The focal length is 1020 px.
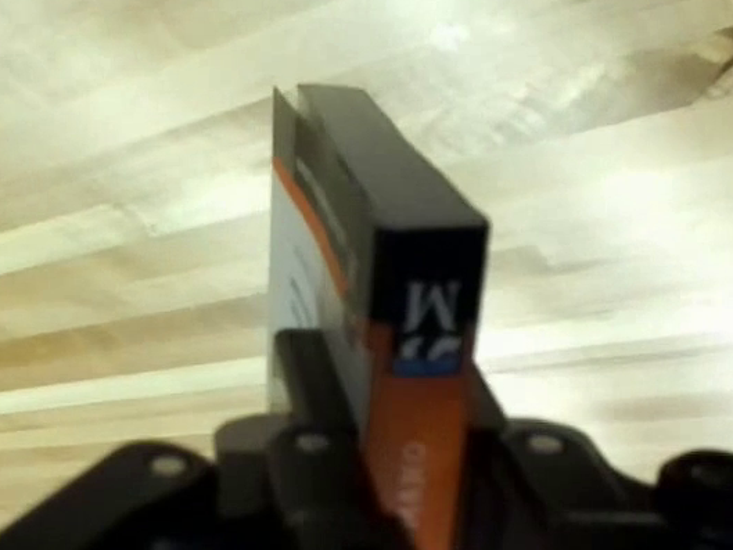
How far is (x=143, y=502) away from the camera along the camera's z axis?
0.11 metres

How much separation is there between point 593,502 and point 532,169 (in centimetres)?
21.7

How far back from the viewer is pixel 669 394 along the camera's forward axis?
1.489 feet

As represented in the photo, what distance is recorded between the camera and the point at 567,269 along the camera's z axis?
378mm

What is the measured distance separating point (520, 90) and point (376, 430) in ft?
0.60

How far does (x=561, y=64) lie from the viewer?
28.8 cm

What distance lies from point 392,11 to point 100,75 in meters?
0.10

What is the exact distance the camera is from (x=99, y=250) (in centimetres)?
40.2

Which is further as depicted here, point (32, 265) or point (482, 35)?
point (32, 265)

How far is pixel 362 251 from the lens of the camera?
0.13m

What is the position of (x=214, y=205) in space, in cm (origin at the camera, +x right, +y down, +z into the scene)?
(-5.5, -2.5, 36.6)

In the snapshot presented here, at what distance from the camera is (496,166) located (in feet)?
1.08

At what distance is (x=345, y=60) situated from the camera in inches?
11.56

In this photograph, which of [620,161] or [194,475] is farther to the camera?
[620,161]

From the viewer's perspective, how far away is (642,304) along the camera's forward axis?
0.39m

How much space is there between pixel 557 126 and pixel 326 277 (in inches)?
6.82

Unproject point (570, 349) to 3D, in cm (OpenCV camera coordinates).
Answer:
(8.0, 3.0, 43.0)

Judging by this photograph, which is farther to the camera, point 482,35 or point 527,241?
point 527,241

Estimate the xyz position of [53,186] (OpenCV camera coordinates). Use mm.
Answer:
(-115, -33, 364)

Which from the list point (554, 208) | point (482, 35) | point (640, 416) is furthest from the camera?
point (640, 416)

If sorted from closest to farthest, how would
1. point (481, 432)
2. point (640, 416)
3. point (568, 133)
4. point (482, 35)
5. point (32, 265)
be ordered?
point (481, 432), point (482, 35), point (568, 133), point (32, 265), point (640, 416)

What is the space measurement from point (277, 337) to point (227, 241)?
0.22m
